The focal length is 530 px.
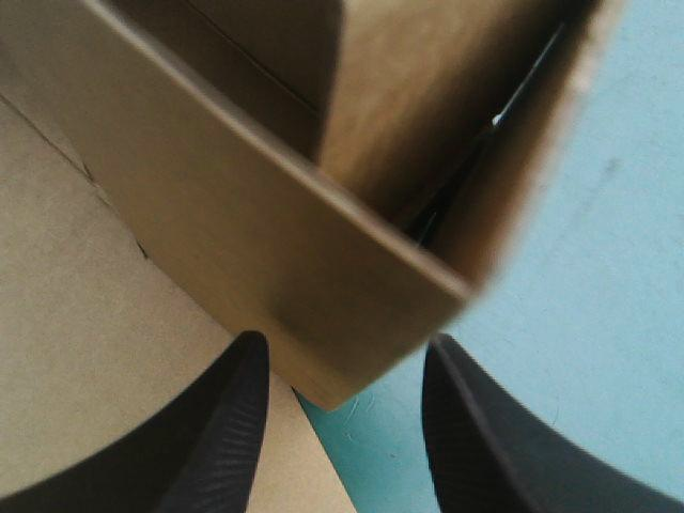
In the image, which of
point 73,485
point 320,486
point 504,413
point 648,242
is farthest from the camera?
point 648,242

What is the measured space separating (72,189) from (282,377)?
12.6cm

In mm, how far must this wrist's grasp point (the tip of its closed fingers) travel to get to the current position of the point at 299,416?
105

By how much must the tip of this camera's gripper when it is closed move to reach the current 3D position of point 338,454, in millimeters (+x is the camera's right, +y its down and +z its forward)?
(-2, 58, 91)

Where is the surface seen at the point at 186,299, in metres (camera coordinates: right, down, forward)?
(-0.066, 0.029, 0.227)

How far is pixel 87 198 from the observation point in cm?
23.7

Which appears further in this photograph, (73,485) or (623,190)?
(623,190)

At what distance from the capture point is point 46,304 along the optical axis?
22.3cm

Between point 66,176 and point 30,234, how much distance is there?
3.0cm

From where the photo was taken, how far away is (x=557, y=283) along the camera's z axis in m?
0.240

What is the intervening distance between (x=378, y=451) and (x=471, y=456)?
0.140 meters

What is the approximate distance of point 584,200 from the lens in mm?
252

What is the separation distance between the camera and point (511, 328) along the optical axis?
0.762 ft

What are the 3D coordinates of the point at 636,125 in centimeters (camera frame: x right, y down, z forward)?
(14.7, -5.3, 26.6)

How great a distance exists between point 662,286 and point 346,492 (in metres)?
0.166

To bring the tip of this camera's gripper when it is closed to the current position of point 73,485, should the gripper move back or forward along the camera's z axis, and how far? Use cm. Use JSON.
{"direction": "back", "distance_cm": 6.0}

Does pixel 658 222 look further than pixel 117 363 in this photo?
Yes

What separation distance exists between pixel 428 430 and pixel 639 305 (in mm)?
170

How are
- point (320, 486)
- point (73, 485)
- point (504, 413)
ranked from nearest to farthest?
point (73, 485) < point (504, 413) < point (320, 486)

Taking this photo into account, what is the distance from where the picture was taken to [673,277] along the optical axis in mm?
244

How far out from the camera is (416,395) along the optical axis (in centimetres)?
22.2

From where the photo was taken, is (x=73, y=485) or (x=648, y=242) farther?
(x=648, y=242)

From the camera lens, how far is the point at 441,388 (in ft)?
0.336

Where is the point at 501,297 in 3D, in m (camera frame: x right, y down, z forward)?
(0.072, 0.029, 0.236)

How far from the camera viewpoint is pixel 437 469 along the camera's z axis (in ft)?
0.349

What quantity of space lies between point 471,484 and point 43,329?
197mm

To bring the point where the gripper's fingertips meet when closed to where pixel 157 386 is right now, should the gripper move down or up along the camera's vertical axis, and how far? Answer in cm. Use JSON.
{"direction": "down", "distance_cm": 3.1}
